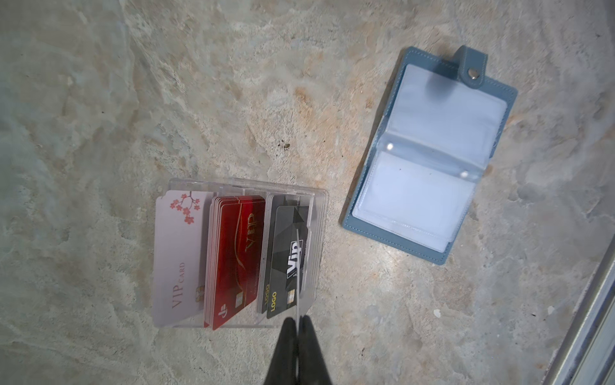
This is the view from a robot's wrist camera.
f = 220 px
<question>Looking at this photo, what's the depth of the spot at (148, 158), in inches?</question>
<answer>8.2 inches.</answer>
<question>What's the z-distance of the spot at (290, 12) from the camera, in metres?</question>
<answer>0.189 metres.</answer>
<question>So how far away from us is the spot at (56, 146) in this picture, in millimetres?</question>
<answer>209 millimetres.</answer>
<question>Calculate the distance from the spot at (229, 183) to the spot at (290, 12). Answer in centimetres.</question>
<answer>15.3 centimetres.</answer>
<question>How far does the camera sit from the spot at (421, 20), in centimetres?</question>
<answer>18.7 centimetres.</answer>
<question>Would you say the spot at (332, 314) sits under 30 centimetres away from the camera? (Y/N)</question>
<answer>Y.</answer>
